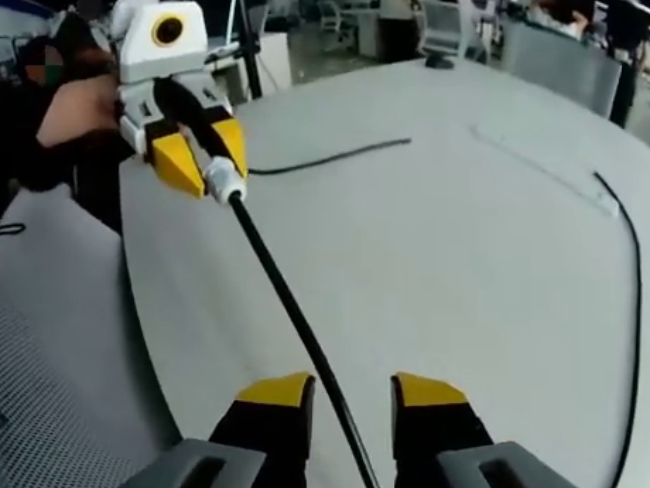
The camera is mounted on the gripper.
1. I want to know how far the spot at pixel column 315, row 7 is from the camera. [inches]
163.1 inches.
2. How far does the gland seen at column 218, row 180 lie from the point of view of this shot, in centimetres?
15.9 centimetres.
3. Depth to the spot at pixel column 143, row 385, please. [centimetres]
22.8 centimetres.
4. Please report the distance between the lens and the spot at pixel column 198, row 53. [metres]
0.199 metres.
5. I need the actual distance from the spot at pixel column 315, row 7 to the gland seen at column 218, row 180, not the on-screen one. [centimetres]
576.8 centimetres.
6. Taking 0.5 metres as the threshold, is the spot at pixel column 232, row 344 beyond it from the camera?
No.
